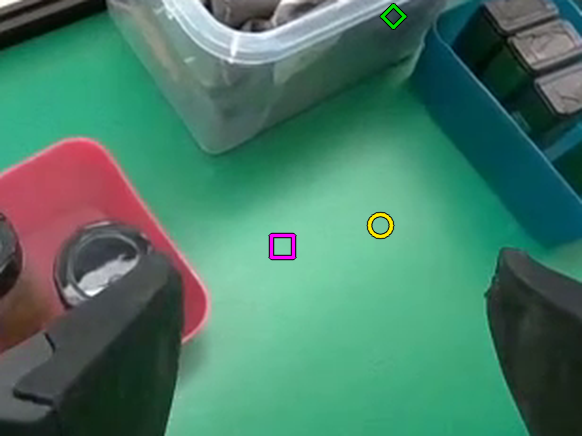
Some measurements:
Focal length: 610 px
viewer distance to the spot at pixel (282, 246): 41cm
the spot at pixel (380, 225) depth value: 43cm
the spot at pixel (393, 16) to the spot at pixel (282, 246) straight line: 16cm
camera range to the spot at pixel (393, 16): 38cm
